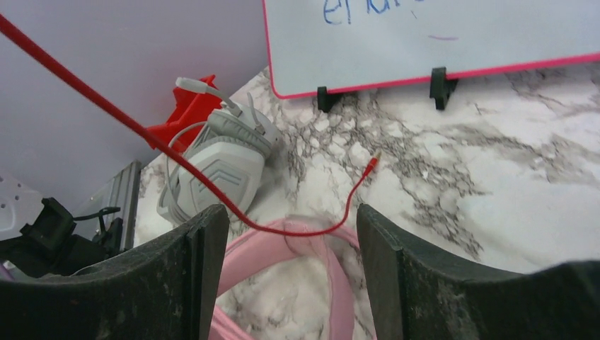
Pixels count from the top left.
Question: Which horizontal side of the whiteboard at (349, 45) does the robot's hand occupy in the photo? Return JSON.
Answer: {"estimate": "left"}

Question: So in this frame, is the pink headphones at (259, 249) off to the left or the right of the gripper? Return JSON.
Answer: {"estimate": "left"}

